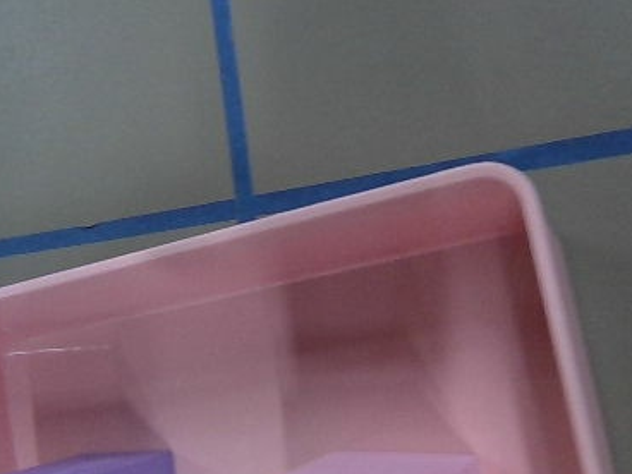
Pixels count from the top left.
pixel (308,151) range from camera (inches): 14.6
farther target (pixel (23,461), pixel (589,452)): pixel (23,461)
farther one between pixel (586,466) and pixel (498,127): pixel (498,127)
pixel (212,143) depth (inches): 15.4
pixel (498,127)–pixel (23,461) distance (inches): 12.0
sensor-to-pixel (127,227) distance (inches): 16.2
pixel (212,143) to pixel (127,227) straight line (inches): 2.6
